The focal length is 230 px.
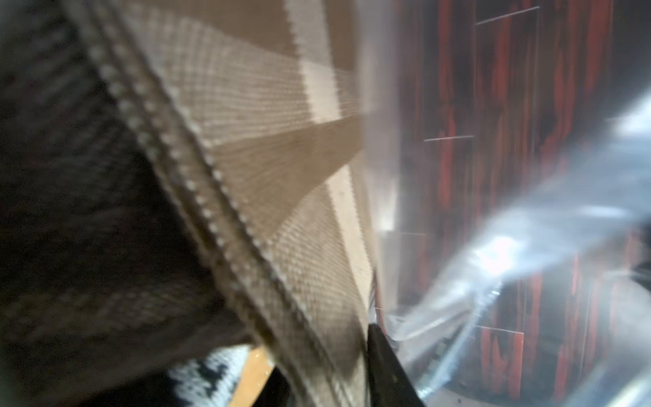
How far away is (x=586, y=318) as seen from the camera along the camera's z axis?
50.7 centimetres

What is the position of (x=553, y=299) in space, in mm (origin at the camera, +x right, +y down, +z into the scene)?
(510, 203, 522)

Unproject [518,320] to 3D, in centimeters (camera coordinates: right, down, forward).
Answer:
(45.8, 26.4, 55.7)

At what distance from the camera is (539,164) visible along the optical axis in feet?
1.649

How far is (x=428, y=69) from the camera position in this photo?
0.549 meters

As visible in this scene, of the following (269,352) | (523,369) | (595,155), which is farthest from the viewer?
(523,369)

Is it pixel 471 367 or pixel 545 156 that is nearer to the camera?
pixel 545 156

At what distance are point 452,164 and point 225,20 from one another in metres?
0.608

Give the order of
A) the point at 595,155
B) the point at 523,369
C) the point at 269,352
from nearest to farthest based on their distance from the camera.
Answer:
1. the point at 269,352
2. the point at 595,155
3. the point at 523,369

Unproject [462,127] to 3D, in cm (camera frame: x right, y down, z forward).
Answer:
(31.1, -17.4, 54.3)

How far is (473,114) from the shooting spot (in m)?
0.531

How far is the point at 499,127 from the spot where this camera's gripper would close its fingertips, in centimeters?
60.8

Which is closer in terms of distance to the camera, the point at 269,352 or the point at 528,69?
the point at 269,352

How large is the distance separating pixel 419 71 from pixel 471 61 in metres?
0.110

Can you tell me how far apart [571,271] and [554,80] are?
1.268ft

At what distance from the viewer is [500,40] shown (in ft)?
1.608

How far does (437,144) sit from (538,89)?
0.703 ft

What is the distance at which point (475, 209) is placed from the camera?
0.562 metres

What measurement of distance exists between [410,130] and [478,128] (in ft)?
0.491

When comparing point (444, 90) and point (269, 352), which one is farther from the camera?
point (444, 90)

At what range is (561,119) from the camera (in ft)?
1.567

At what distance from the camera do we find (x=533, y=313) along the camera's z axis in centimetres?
54.1

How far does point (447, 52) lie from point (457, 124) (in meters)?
0.155

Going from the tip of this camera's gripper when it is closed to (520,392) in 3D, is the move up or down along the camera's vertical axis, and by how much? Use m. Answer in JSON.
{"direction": "down", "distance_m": 0.403}

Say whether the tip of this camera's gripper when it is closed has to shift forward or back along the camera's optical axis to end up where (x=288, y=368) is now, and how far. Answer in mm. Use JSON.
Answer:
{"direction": "back", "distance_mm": 30}

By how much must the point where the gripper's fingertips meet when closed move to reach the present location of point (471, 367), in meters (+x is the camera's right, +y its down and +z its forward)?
(0.381, 0.363, 0.524)

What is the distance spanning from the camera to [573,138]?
1.561ft
